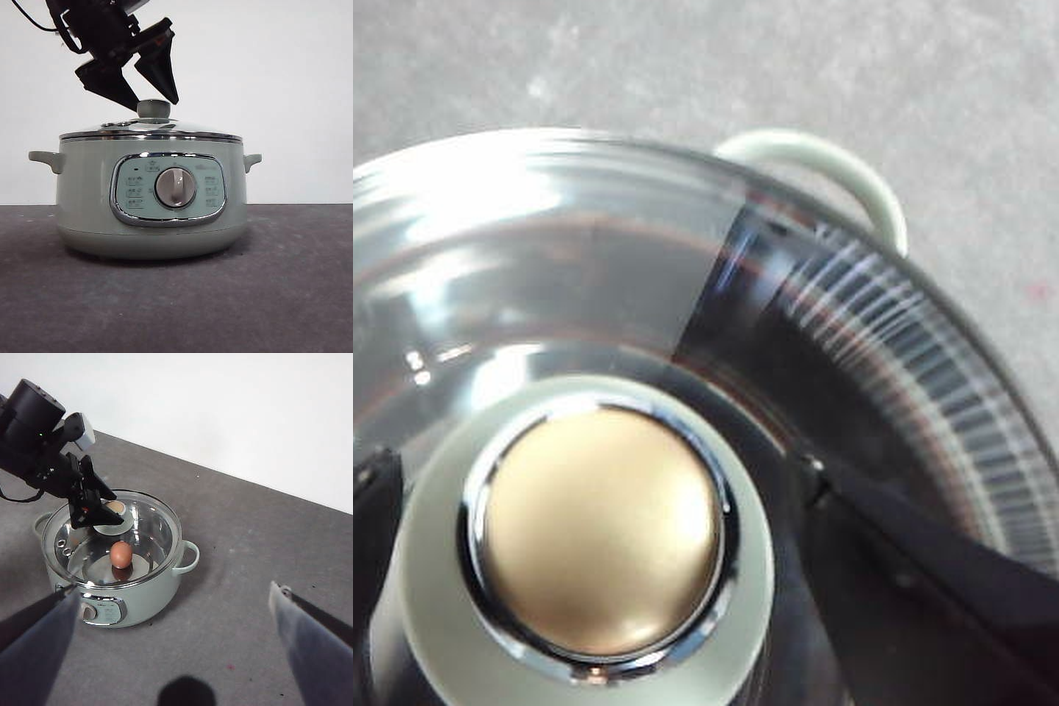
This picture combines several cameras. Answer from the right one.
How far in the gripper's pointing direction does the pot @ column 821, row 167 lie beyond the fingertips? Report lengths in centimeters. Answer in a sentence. Looking down the gripper's axis, the fingertips are behind the pot @ column 821, row 167 by 14cm.
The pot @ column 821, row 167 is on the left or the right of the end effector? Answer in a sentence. Horizontally, the pot @ column 821, row 167 is offset from the gripper to the right.
